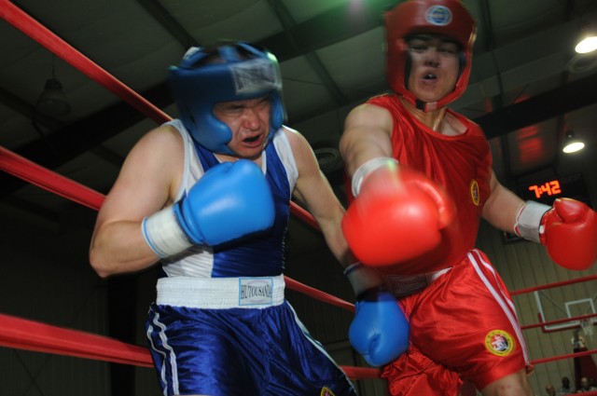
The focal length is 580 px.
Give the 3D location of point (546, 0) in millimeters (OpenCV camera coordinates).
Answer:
(2832, -2261, 6660)

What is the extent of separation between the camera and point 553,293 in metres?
10.7

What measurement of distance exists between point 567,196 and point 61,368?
9.08 m

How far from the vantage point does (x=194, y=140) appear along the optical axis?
1496 mm

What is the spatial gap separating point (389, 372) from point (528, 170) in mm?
10328

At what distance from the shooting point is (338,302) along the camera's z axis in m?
2.38

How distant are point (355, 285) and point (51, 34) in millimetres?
1074

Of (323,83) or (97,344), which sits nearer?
(97,344)

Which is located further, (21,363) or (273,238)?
(21,363)

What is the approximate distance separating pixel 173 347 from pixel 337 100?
22.1 feet

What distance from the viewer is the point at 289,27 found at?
604cm

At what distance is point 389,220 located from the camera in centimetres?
112

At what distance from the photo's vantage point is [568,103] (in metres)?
7.83

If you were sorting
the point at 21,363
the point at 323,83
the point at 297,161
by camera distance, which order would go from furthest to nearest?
the point at 21,363
the point at 323,83
the point at 297,161

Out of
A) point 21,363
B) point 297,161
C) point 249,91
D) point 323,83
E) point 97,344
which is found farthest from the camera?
point 21,363

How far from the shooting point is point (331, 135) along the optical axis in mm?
7820

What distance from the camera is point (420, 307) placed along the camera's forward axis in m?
1.80

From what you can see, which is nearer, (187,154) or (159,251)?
(159,251)

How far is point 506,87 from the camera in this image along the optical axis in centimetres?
735

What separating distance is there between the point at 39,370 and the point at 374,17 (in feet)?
25.1

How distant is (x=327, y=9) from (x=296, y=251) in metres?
7.69

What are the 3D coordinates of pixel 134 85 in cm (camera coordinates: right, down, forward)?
(-178, -122, 632)

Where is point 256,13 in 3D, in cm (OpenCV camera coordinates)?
(-42, -181, 571)
